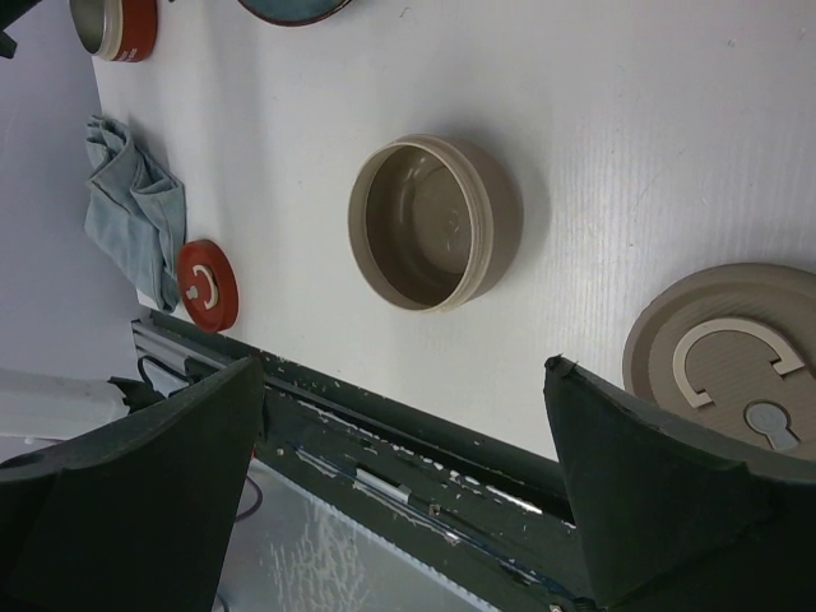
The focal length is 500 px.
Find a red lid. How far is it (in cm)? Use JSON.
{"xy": [208, 287], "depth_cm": 59.7}
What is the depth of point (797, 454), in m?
0.233
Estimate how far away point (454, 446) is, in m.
0.417
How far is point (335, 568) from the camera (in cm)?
57.8
